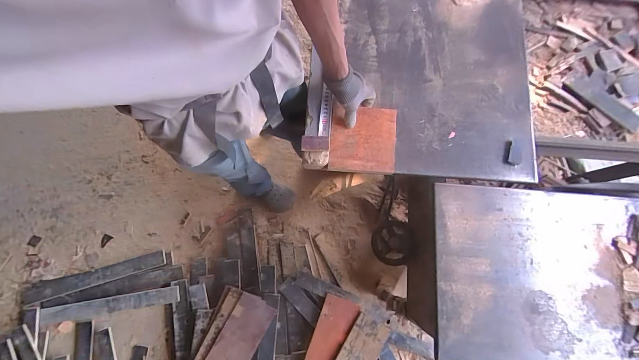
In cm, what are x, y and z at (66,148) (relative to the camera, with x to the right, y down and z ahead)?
(-126.3, -15.6, 149.2)

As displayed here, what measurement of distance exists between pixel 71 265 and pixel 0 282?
0.326 m

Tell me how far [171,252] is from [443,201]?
1221 mm

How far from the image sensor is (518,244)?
0.702m

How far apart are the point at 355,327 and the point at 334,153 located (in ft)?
2.980

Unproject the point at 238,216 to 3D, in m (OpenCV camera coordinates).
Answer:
(-0.386, 0.174, 1.412)

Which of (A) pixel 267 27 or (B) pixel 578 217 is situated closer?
(A) pixel 267 27

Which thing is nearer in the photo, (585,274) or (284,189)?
(585,274)

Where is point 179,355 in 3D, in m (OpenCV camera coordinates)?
(-0.590, 0.736, 1.254)

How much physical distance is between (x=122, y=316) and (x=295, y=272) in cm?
79.6

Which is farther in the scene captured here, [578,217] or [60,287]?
[60,287]

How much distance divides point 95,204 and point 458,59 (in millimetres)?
1637

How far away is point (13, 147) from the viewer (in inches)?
58.30

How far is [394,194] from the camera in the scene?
4.059 ft

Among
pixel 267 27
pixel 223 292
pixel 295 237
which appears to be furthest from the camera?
pixel 295 237

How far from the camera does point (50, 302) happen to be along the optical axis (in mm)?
1325

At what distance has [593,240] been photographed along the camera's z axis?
0.706 metres

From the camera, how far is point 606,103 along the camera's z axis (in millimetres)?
794

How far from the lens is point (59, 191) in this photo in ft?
4.757

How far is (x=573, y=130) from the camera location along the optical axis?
0.778 m

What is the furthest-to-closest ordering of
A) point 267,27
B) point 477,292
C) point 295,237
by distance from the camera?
point 295,237 > point 477,292 > point 267,27

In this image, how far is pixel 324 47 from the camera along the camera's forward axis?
55.5cm

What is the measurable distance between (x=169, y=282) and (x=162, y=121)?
3.831 feet
